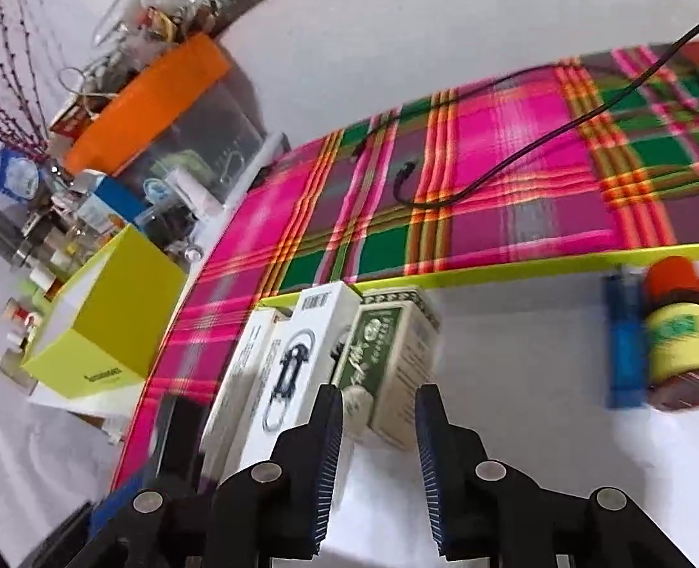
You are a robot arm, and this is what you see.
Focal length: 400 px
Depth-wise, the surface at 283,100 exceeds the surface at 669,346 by 49.5 centimeters.
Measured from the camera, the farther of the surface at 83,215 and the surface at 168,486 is the surface at 83,215.
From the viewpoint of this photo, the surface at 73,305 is 51.5 centimeters away.
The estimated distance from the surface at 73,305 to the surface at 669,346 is 68.5 centimeters.
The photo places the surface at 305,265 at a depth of 31.2 centimeters.
